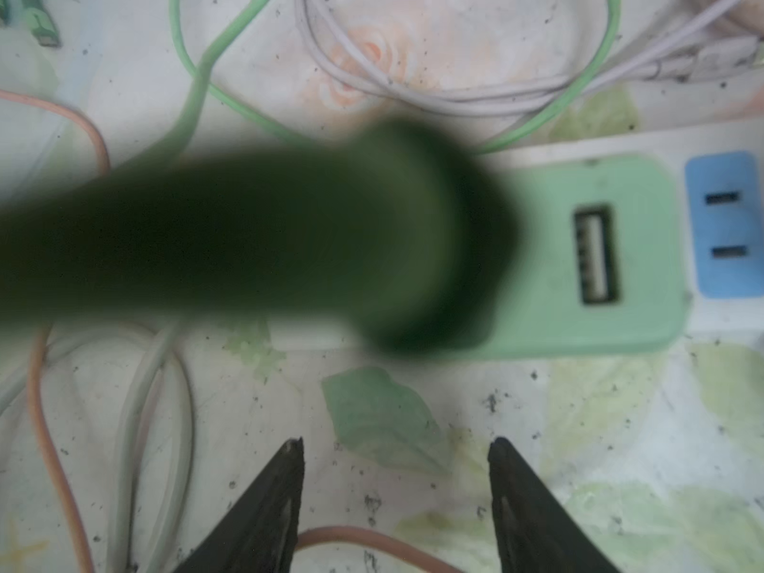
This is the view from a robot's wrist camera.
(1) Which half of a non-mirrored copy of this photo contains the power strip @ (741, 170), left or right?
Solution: right
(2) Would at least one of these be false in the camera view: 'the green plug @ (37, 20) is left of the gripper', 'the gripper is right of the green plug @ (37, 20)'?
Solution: no
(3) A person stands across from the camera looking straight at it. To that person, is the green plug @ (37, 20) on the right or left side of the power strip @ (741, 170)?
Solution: right
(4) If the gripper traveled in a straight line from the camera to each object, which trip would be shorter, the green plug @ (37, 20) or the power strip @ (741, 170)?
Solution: the power strip
